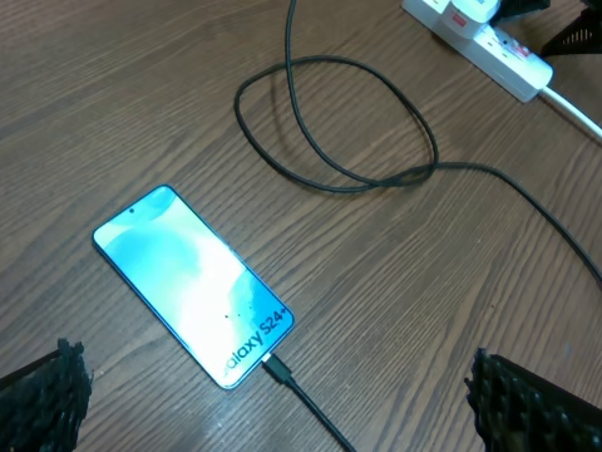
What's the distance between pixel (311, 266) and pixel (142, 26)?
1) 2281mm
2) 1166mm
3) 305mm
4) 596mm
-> 3
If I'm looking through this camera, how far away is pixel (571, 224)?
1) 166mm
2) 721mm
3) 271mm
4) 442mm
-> 4
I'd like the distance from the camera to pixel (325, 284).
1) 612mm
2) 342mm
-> 2
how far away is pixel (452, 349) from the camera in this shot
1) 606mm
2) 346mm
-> 2
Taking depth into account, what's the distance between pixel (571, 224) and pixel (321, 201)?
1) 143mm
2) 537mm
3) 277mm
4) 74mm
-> 3
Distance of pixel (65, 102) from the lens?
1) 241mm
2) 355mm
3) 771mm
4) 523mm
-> 2
